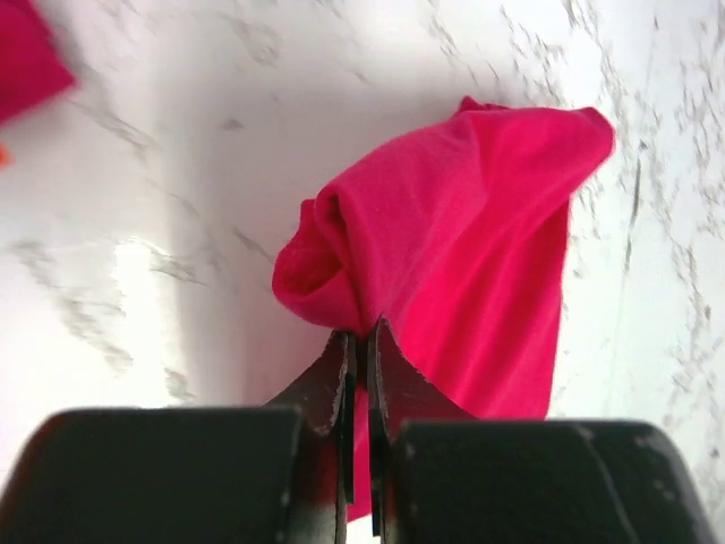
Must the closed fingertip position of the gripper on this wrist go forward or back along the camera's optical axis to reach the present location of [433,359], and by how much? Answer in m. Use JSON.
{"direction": "forward", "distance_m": 0.105}

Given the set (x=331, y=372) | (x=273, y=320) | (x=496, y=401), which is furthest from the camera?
(x=496, y=401)

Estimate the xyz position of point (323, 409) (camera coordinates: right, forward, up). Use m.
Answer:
(-0.008, 0.076, -0.023)

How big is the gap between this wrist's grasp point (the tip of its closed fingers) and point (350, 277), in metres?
0.021

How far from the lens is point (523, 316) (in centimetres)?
28.7

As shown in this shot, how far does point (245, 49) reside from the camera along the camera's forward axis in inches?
8.70

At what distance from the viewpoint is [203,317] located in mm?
241

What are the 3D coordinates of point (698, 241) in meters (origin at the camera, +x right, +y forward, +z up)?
(0.282, 0.375, 0.027)

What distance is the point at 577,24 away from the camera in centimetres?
28.7

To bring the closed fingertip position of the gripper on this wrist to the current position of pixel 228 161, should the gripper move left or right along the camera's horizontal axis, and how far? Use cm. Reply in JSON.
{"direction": "left", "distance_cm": 7.1}

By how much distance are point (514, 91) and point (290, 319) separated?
20.0 cm

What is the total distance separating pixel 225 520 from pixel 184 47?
0.772 feet

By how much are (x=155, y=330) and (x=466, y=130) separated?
0.610ft

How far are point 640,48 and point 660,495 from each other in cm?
37.3

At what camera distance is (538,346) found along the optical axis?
0.992 ft

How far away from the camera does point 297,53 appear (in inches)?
9.07

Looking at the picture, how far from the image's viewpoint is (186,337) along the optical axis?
0.787ft

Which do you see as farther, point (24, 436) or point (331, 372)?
point (24, 436)

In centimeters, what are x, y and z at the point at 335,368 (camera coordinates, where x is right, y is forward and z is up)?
(-0.7, 9.9, -2.1)

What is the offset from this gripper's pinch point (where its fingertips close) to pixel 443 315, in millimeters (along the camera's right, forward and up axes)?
(44, 101, -5)

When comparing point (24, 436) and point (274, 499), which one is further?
point (24, 436)

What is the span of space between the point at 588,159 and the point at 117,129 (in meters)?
0.250

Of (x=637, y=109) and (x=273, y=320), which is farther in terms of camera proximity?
(x=637, y=109)

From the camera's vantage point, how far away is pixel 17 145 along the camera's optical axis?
7.73 inches

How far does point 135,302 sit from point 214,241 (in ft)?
0.165

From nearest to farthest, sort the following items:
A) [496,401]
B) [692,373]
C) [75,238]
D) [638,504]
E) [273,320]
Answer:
[638,504]
[75,238]
[273,320]
[496,401]
[692,373]

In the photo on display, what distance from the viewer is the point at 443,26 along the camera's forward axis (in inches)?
10.05
